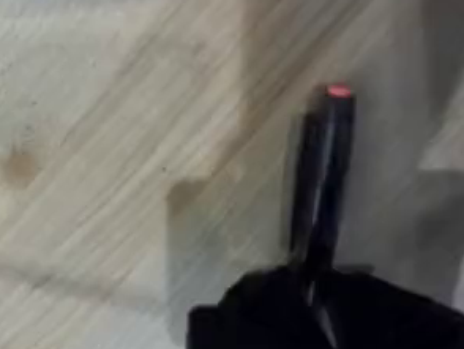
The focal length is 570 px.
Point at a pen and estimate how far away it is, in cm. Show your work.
Position in the image: (319, 166)
Endpoints: (303, 282), (335, 84)
Size in the image = √((335 − 303)² + (282 − 84)²) = 201 px
Physical size ≈ 7.0 cm
Distance from the camera = focal length × physical size ÷ size in the image = 570 × 7.0 ÷ 201 = 19.9 cm
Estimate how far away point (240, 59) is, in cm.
17.1
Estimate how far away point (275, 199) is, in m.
0.19
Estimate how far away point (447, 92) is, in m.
0.18
